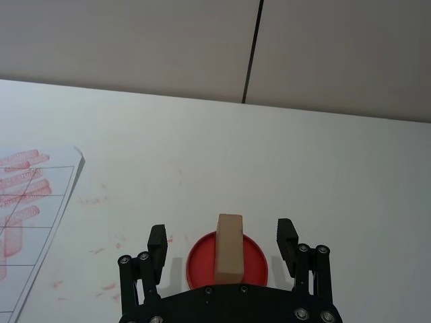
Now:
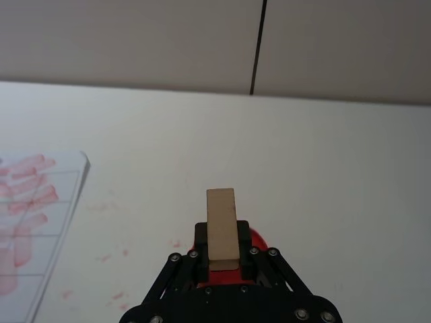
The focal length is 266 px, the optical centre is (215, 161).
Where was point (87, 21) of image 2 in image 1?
[89, 25]
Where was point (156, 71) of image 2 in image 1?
[153, 77]
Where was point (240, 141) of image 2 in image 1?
[231, 145]
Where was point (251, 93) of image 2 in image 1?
[243, 102]
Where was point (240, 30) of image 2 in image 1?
[235, 43]
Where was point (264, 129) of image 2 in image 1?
[254, 135]
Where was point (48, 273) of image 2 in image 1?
[39, 264]
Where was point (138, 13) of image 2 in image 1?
[139, 20]
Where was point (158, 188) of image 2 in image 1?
[152, 186]
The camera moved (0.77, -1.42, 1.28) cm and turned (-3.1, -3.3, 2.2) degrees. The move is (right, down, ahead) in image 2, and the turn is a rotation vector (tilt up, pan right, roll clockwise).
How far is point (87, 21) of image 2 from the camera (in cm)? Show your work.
Same point in image 1: (89, 25)
Lens distortion: small
Without the rotation = (89, 25) rotated by (3.1, 3.3, -2.2) degrees = (99, 15)
Disparity in x = 99 − 87 = 12 px
Pixels from centre = 99 − 215 = -116 px
Depth = (focal length × move right − pixels from centre × move ahead) ÷ disparity = (266 × 0.77 − (-116) × 1.28) ÷ 12 = (204.82 − (-148.48)) ÷ 12 = 353.3 ÷ 12 = 29.4 cm
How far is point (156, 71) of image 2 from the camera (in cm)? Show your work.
Same point in image 1: (153, 77)
Lens distortion: small
Without the rotation = (153, 77) rotated by (3.1, 3.3, -2.2) degrees = (165, 64)
Disparity in x = 165 − 156 = 9 px, too small to triangulate
Depth ≈ 34.2 cm
